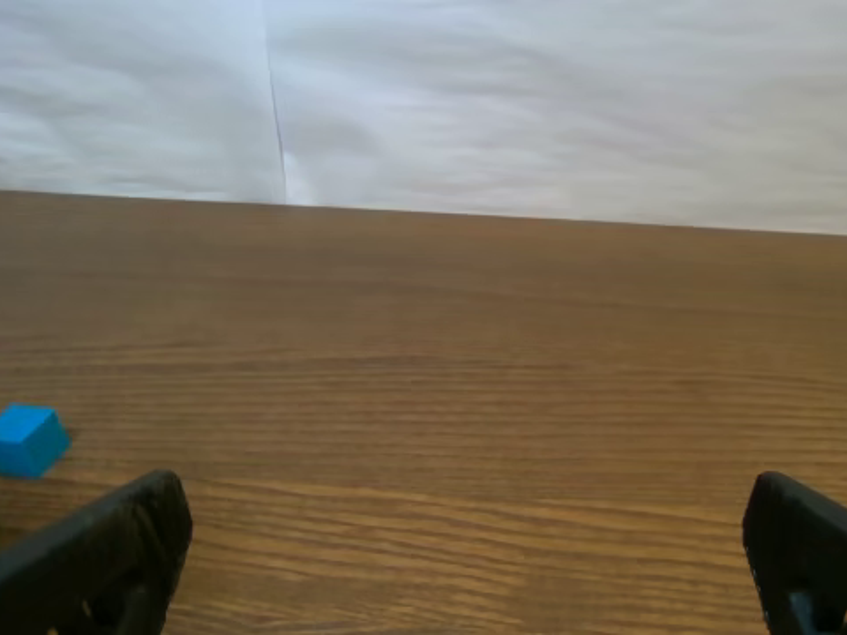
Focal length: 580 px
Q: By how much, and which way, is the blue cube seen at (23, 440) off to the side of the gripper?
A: 0.237 m to the left.
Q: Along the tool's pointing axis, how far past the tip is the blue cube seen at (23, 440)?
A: About 0.160 m.
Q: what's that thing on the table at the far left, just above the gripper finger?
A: a blue cube
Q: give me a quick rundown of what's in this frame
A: A wooden surface with a small blue cube at the left edge, a white backdrop behind it, and two dark gripper fingers in the lower corners.
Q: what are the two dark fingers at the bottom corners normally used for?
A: gripping and picking up objects
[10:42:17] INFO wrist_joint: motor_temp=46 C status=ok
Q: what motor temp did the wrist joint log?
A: The wrist joint logged a motor temp of 46 C.
